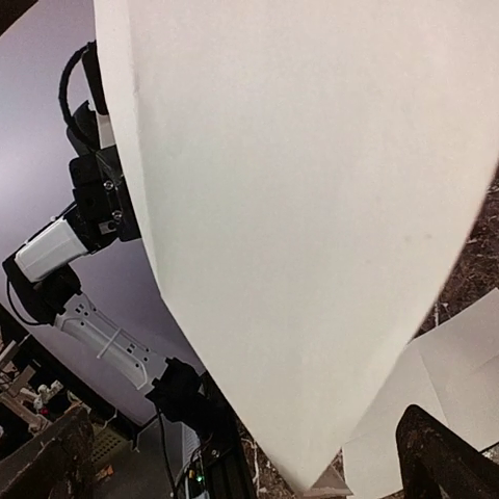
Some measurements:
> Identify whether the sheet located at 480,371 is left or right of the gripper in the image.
right
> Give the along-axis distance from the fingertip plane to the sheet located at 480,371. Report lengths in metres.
0.160
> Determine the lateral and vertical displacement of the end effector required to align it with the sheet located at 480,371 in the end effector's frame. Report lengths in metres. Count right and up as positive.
[0.251, -0.162]
